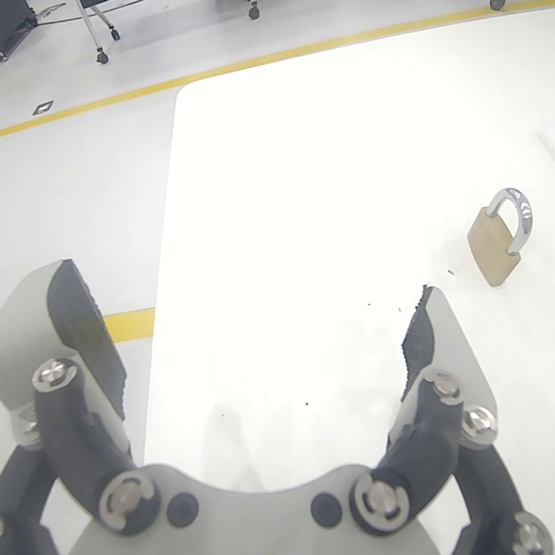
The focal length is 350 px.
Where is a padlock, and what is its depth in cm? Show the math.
Pixel: (498, 239)
Opposite edges: (473, 222), (522, 246)
Size in the image = √((522 − 473)² + (246 − 222)²) = 55 px
Actual size ≈ 3.5 cm
Distance from the camera = focal length × actual size / size in the image = 350 × 3.5 / 55 = 22.3 cm
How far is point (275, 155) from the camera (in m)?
0.336
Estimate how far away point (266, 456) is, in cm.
20.3
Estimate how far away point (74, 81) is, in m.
2.206
